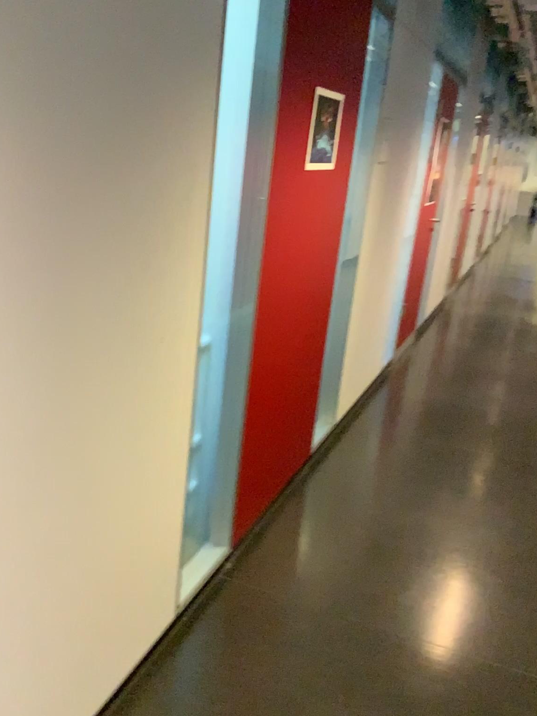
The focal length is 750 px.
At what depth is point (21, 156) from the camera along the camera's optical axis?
124 cm

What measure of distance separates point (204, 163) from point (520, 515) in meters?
2.48

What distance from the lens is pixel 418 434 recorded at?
14.4ft

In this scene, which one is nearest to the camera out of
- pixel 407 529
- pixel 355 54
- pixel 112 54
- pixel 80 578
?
pixel 112 54

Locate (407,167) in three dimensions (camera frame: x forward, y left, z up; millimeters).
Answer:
(4055, -743, 1019)

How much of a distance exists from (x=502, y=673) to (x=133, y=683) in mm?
1175

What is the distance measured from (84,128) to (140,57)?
26 centimetres

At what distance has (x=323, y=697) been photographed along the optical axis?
2.19 meters

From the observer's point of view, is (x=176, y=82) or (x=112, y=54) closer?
(x=112, y=54)

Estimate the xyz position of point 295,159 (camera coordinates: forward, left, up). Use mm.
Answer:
(2688, -95, 704)

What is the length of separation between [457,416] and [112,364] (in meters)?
3.47

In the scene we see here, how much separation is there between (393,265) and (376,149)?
2.59ft

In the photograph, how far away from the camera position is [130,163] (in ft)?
5.16

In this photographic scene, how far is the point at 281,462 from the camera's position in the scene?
3255 mm

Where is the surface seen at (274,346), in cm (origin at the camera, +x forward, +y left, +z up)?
(271, -2, 4)

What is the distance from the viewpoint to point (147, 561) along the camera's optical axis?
82.6 inches

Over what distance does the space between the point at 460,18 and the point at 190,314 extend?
3740mm

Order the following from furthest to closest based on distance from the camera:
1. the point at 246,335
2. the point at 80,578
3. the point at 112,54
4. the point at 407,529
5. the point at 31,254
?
1. the point at 407,529
2. the point at 246,335
3. the point at 80,578
4. the point at 112,54
5. the point at 31,254

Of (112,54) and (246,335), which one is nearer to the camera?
(112,54)

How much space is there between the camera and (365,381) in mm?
4753

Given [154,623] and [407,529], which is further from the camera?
[407,529]

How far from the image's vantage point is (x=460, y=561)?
306 centimetres

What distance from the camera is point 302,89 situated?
2.63 metres
